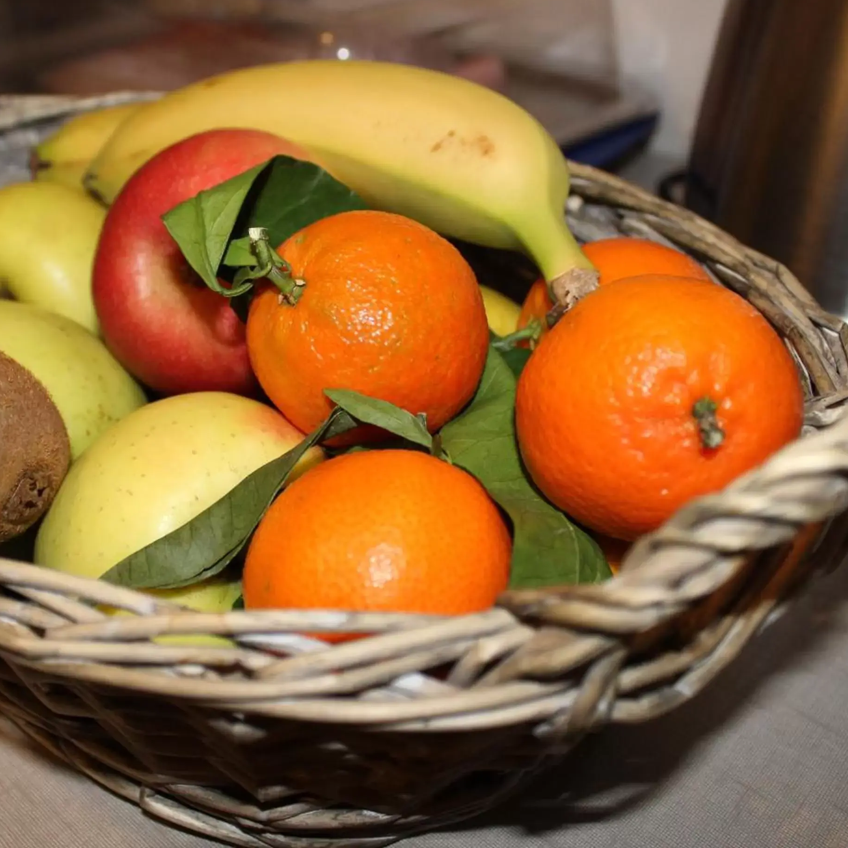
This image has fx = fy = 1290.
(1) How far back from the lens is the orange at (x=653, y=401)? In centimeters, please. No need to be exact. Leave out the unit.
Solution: 27
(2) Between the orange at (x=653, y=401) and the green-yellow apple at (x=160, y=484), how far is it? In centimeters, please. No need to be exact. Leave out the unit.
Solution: 12
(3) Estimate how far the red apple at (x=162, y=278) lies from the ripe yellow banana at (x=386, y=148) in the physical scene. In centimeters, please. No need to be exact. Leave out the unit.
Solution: 8
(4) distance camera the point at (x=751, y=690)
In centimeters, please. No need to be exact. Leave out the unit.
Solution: 34
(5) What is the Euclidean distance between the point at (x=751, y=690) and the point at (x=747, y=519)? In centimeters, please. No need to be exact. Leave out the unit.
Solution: 13
